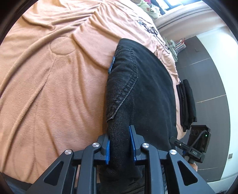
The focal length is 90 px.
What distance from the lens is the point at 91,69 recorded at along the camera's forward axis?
0.162 m

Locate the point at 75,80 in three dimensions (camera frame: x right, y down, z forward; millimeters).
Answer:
(-74, -38, 137)

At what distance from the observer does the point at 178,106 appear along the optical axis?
18.86 inches

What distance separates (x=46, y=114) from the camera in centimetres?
9.8

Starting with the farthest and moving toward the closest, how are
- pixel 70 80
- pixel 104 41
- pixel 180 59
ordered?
pixel 180 59 → pixel 104 41 → pixel 70 80

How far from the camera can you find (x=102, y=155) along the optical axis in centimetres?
6.7

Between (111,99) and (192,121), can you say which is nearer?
(111,99)

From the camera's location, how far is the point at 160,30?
1.086 metres

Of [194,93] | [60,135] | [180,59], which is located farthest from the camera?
[180,59]

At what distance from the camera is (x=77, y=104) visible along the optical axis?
0.132m

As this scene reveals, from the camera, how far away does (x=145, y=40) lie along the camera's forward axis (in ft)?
1.238

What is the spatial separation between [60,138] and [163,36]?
1856 mm

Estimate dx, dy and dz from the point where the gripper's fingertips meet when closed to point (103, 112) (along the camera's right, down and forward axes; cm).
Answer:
(-2.8, -1.9, 2.9)

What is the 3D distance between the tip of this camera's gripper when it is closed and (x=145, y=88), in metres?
0.076

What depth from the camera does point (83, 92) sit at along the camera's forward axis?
0.143 m

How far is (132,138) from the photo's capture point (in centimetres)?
8.9

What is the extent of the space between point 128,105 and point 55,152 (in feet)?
0.407

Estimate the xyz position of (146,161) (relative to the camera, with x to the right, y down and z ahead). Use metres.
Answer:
(0.022, 0.047, 0.062)

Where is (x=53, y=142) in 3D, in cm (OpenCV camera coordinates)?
(-9.3, 5.5, 9.5)

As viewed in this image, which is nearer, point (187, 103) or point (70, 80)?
point (70, 80)

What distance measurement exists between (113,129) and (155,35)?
2.393 ft

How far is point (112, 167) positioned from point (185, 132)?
67.3 cm

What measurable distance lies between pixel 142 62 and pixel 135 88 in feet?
0.230

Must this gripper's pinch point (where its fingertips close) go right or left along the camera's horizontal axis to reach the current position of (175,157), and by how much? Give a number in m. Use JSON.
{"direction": "right", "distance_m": 0.046}

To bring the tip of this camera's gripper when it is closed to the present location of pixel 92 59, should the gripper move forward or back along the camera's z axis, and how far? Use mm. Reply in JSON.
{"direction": "forward", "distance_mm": 34}

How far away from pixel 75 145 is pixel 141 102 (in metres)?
0.122

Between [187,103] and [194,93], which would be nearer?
[187,103]
